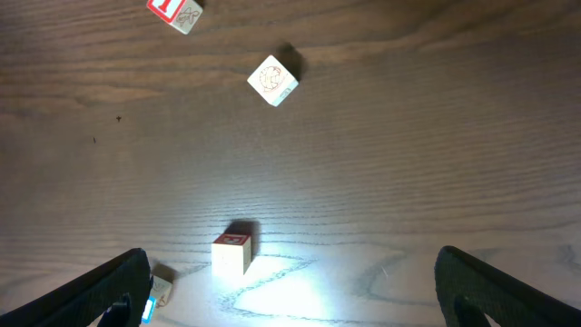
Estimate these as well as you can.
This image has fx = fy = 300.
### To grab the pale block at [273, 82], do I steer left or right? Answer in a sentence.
With the gripper as reference, the pale block at [273, 82] sits to the left.

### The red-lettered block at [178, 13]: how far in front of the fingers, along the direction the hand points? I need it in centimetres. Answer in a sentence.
Along where the gripper points, the separation between its tips and the red-lettered block at [178, 13] is 21.6 cm.

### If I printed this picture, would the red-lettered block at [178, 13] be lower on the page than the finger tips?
No.

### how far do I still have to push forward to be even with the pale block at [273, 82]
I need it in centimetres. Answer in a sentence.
In the pointing direction, the distance still to close between the jaws and the pale block at [273, 82] is 18.1 cm.

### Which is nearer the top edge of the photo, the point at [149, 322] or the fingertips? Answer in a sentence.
The fingertips are nearer the top of the photo than the point at [149, 322].

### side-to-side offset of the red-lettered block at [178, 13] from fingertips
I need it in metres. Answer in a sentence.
With respect to the gripper tips, the lateral displacement of the red-lettered block at [178, 13] is 0.098 m left.

